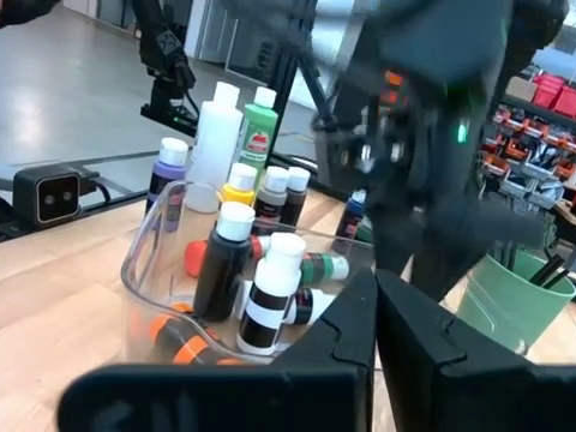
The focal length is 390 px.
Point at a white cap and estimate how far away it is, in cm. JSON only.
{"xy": [173, 151], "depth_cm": 40.9}
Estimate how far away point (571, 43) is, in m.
3.94
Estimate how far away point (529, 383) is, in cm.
3.6
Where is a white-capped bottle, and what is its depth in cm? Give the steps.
Position in the image: (219, 125)
Edge pixels: (195, 143), (234, 152)
Apparent size = √((234 - 195)² + (152 - 143)²) = 40 px
Actual size ≈ 4.7 cm
Distance = focal length · actual size / apparent size = 390 · 4.7 / 40 = 45.8 cm
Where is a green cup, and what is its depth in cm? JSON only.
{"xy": [509, 307], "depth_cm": 33.3}
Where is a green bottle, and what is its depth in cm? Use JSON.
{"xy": [258, 126], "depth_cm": 54.9}
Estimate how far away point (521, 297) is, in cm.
32.5
